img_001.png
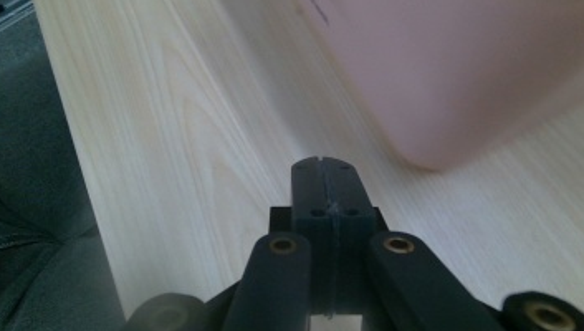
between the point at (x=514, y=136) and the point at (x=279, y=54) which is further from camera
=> point at (x=279, y=54)
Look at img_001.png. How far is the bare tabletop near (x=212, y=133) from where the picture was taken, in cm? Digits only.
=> 19.4
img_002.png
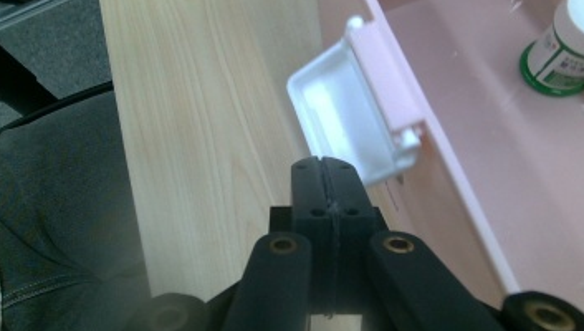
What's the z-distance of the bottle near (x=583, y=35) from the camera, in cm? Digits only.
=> 16.5
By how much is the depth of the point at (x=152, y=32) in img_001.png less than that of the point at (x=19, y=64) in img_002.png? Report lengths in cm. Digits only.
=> 25.4
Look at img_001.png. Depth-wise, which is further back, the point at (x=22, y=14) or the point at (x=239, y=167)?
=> point at (x=22, y=14)
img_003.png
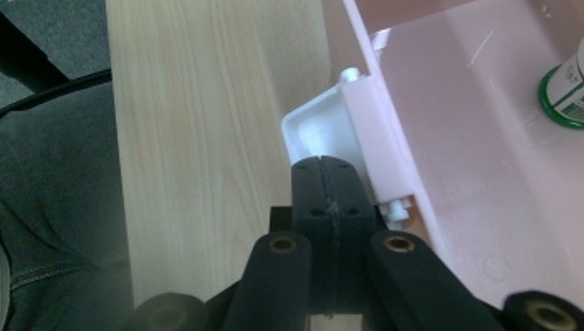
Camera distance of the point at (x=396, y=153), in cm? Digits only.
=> 8.9
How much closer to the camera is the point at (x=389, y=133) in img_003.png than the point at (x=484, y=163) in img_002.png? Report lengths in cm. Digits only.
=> 11.7
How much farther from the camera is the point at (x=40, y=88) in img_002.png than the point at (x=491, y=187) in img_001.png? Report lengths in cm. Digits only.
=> 34.6
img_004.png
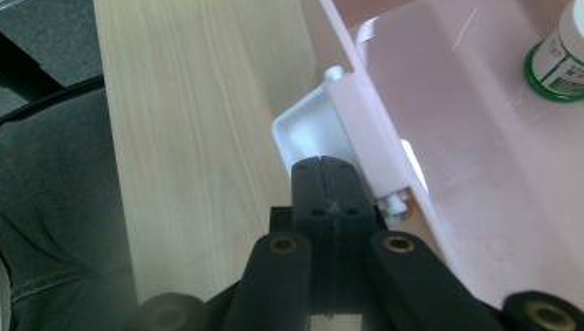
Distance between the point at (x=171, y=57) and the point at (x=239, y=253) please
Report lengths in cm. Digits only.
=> 14.7
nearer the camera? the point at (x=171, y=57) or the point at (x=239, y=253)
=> point at (x=239, y=253)
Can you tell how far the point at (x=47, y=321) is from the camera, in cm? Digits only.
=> 30.9
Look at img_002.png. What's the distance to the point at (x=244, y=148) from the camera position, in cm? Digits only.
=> 23.5
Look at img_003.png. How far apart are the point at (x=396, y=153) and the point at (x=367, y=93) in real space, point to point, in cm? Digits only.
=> 1.7
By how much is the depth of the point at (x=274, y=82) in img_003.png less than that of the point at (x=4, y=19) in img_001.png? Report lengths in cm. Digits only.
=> 93.9
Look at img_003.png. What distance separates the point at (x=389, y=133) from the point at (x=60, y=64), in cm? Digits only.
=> 132.9
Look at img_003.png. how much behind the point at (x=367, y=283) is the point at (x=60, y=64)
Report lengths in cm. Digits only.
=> 105.6
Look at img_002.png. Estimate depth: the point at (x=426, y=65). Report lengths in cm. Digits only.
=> 22.8
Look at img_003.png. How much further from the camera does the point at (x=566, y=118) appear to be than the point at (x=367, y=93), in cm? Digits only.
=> 9.8
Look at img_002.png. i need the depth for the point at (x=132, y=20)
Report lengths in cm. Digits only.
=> 27.7
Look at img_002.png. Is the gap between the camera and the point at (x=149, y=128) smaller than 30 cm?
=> yep
